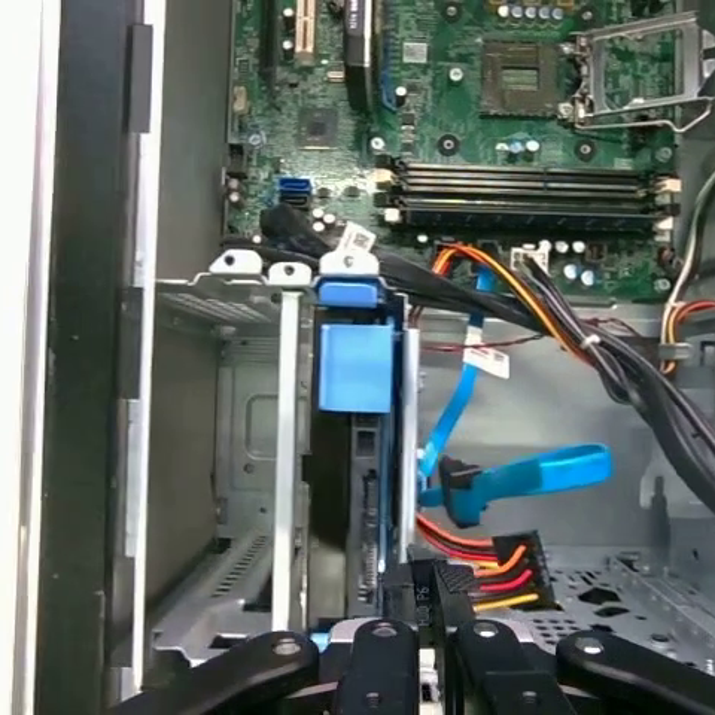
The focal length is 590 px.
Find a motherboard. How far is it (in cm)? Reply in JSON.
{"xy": [414, 119], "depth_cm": 32.1}
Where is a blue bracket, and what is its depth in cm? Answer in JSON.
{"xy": [571, 468], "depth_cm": 19.7}
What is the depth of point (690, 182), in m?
0.330
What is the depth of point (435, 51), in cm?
32.3
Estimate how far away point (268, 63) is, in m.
0.313
